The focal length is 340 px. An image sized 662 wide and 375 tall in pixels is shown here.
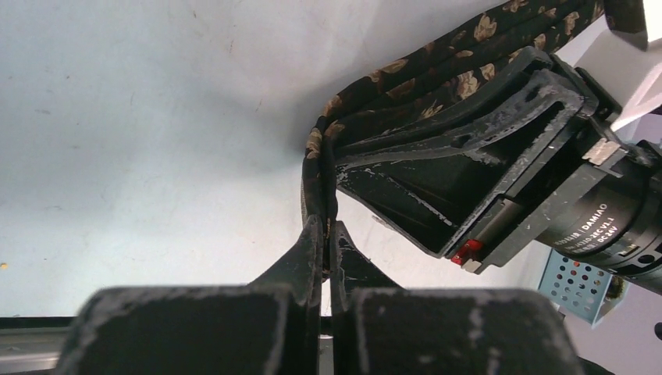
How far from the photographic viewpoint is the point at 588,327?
697mm

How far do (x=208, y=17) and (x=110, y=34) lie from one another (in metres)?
0.039

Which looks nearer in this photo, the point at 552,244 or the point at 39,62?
the point at 39,62

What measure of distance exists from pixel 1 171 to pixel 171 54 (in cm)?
7.5

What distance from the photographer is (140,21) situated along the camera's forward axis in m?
0.133

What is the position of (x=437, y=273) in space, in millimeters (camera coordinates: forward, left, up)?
(338, -105, -86)

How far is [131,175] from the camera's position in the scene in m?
0.146

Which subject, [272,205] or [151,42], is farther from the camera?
[272,205]

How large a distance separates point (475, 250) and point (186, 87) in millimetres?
156

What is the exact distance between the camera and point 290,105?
0.184 meters

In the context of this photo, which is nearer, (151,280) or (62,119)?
(62,119)

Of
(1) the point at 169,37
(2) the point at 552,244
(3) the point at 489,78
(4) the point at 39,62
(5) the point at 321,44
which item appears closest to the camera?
(4) the point at 39,62

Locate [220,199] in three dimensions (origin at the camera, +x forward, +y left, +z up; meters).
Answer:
(0.175, 0.059, -0.006)

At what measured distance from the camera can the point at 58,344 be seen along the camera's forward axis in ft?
0.481

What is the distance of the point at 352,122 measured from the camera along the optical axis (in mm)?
195

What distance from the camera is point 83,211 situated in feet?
0.457

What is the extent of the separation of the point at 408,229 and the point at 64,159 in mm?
159

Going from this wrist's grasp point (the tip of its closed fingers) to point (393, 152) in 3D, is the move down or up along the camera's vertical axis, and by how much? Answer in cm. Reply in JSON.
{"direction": "up", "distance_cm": 3.5}

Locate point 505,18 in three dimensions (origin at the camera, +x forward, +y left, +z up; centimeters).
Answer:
(27.1, -14.0, 13.8)

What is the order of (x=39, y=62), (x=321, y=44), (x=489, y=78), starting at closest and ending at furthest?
(x=39, y=62)
(x=321, y=44)
(x=489, y=78)

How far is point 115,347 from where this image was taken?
31mm

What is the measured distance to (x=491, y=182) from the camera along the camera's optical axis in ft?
0.482

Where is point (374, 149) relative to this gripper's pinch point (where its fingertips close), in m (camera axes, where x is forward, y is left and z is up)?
(0.026, -0.024, 0.038)

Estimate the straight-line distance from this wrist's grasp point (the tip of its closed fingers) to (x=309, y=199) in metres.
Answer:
0.015

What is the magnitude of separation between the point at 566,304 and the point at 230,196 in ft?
1.874

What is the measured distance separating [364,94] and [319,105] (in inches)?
1.20

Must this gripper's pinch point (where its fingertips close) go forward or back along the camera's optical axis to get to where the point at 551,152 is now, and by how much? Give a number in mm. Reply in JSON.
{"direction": "back", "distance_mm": 20}
